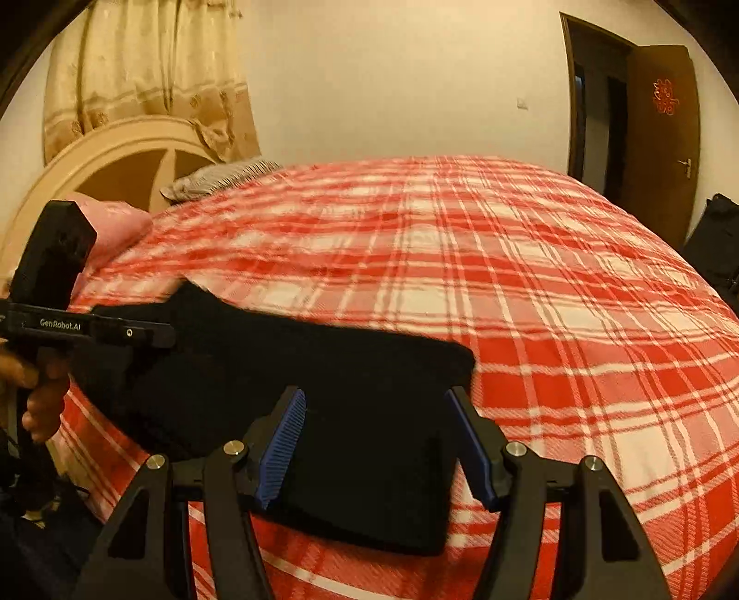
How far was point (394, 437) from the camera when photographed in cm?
14.7

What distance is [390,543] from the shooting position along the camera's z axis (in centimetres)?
10.6

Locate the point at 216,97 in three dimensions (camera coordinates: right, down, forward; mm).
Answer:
(-948, -1337, 1135)

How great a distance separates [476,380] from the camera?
0.190 metres

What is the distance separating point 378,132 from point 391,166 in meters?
1.144

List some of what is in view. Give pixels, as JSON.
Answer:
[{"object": "headboard", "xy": [106, 157]}, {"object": "pink pillow", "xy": [116, 226]}]

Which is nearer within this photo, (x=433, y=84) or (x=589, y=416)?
(x=589, y=416)

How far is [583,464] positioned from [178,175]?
5.501ft

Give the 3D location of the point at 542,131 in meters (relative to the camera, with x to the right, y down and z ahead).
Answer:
(1.354, -1.480, 1.598)

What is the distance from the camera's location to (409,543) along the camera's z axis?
10.5 centimetres

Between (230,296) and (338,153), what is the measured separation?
207.3cm

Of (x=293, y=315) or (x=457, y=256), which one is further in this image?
(x=457, y=256)

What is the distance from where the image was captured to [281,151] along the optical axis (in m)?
1.899

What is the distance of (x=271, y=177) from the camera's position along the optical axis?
1.143 m

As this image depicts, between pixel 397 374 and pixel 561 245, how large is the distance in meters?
0.380

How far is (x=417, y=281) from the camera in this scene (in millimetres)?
311

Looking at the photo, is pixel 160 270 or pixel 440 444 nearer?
pixel 440 444

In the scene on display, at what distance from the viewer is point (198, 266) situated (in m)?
0.419
